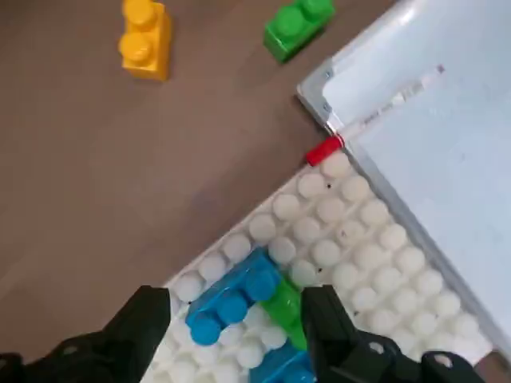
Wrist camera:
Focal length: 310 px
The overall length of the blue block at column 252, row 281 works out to nine centimetres.
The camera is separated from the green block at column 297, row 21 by twenty-seven centimetres.
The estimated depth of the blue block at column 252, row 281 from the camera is twenty-seven centimetres.
